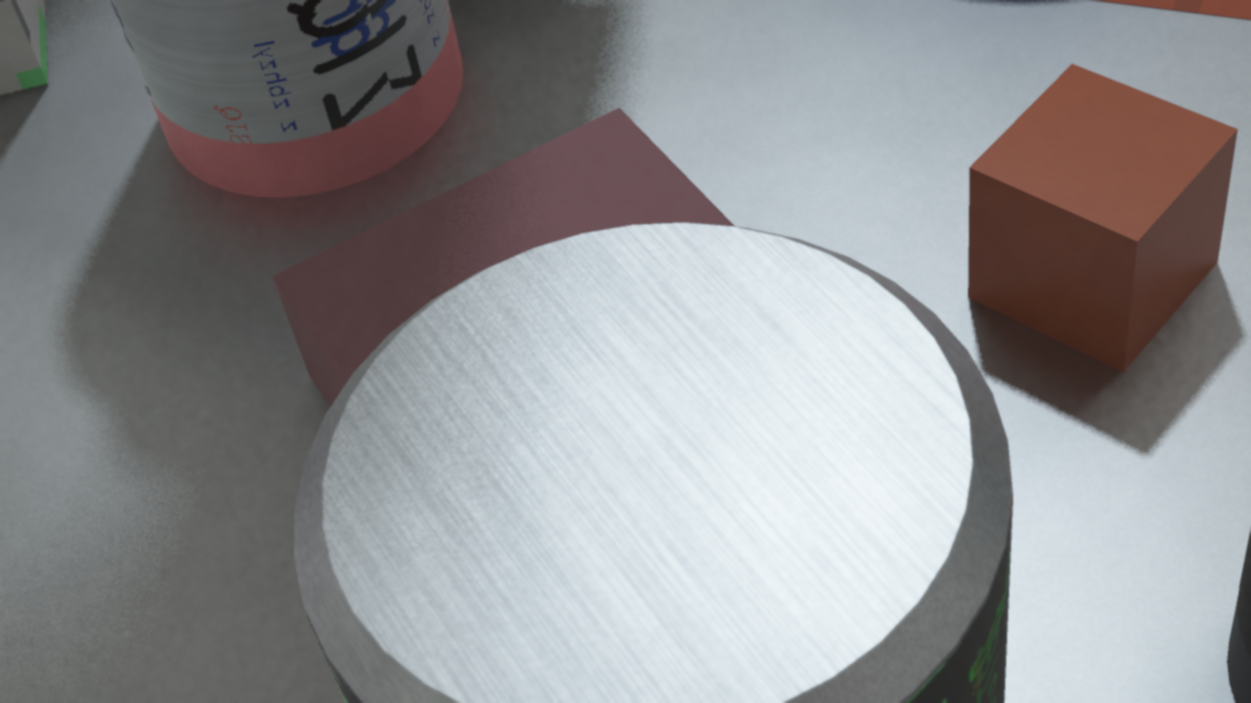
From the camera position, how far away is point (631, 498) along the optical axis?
189mm

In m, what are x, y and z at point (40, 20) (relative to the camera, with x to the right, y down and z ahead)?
(-0.134, -0.076, 0.438)

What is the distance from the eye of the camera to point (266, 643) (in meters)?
0.32

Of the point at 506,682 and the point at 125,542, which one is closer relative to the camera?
the point at 506,682

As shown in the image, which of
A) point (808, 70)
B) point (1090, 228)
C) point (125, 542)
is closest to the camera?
point (1090, 228)

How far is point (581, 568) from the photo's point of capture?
0.18 m

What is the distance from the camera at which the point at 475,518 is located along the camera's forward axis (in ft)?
0.62

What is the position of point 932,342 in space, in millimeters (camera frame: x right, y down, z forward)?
(32, -1, 198)

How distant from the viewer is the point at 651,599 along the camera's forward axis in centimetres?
18.1

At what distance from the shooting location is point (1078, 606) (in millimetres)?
303

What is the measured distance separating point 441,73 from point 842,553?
9.28 inches

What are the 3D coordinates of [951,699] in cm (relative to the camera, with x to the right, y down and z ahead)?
(3.1, 3.4, 18.4)

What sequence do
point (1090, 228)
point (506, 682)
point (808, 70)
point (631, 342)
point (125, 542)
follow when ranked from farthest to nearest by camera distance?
point (808, 70) → point (125, 542) → point (1090, 228) → point (631, 342) → point (506, 682)

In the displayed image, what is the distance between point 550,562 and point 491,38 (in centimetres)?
25.2

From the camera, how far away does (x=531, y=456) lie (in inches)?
7.66

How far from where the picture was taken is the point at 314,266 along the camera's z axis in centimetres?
33.6

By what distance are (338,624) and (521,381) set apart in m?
0.03

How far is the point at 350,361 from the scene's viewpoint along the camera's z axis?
0.32m

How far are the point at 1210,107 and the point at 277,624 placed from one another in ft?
0.67

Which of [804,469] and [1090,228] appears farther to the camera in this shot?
[1090,228]

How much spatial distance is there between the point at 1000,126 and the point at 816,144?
0.120ft
